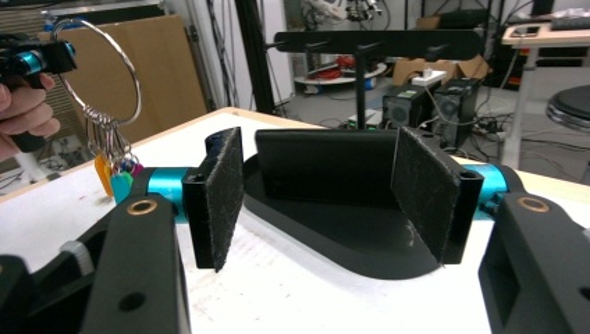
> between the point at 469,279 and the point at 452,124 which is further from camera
The point at 452,124
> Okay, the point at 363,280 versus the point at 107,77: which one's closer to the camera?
The point at 363,280
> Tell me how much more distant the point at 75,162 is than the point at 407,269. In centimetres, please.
179cm
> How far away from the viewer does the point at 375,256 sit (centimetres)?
26cm
